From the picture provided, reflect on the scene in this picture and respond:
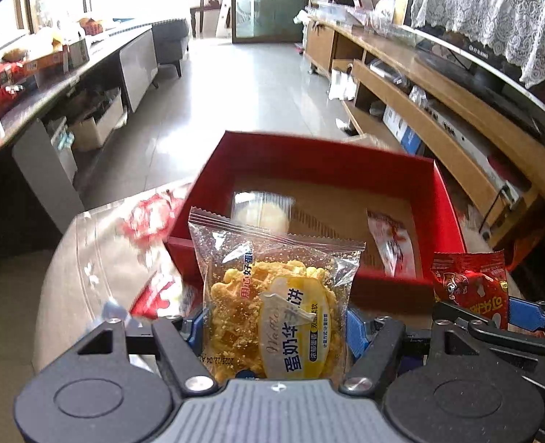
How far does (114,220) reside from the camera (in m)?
0.31

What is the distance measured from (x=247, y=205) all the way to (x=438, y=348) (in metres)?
0.23

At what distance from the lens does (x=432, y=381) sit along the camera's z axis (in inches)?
1.99

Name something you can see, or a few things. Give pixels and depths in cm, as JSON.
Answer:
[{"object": "red box", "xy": [326, 158], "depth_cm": 32.9}]

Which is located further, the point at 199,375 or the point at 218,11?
the point at 218,11

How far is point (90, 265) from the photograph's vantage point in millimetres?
268

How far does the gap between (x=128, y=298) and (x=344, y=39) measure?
1.29m

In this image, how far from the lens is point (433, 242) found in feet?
0.91

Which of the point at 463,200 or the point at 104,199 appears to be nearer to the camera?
the point at 463,200

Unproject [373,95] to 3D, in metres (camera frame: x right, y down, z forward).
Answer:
(0.347, -0.446, 0.831)

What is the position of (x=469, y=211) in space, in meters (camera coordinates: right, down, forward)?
(0.499, -0.034, 0.559)

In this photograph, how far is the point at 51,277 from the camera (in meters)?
0.25

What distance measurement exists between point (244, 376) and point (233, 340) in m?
0.02

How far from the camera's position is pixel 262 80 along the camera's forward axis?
1.38 meters

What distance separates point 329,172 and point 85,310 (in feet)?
1.11

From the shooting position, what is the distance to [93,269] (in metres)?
0.27

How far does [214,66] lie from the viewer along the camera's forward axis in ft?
5.20

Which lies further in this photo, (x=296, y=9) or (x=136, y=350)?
(x=296, y=9)
